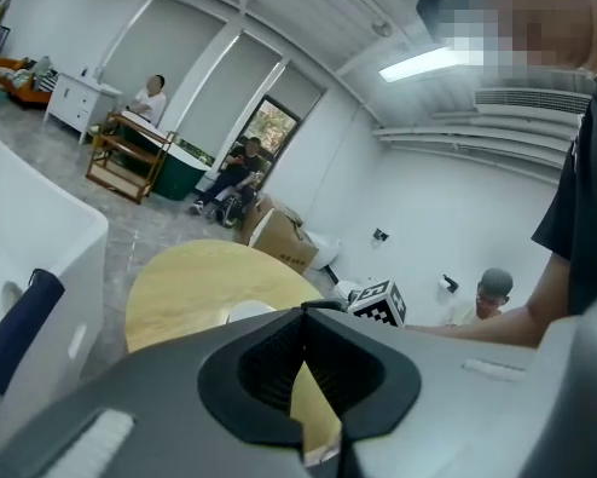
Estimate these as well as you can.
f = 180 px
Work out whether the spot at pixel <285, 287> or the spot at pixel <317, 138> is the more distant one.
the spot at pixel <317, 138>
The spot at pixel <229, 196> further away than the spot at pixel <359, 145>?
no
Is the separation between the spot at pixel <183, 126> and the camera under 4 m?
yes
